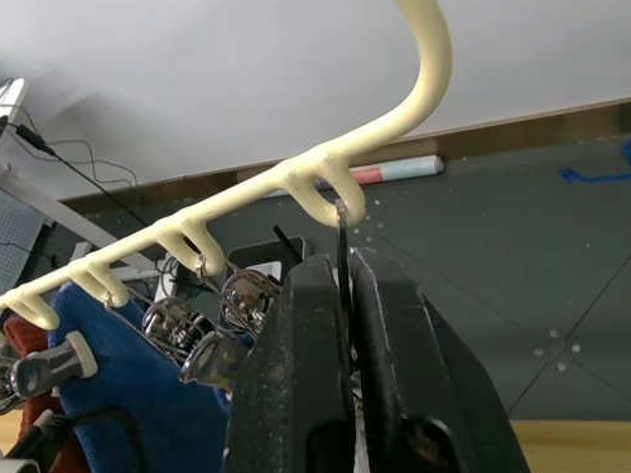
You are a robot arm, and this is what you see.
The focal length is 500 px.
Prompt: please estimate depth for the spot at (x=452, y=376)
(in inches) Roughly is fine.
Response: Its depth is about 3in.

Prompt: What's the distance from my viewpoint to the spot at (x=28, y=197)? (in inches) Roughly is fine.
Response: It's roughly 43in from the lens.

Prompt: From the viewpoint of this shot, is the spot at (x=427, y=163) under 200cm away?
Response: Yep.

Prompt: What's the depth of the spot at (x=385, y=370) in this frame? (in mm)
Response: I'd estimate 65mm.

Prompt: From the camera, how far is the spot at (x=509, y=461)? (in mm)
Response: The camera is 63mm from the spot at (x=509, y=461).

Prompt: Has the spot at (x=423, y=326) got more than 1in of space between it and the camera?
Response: Yep.

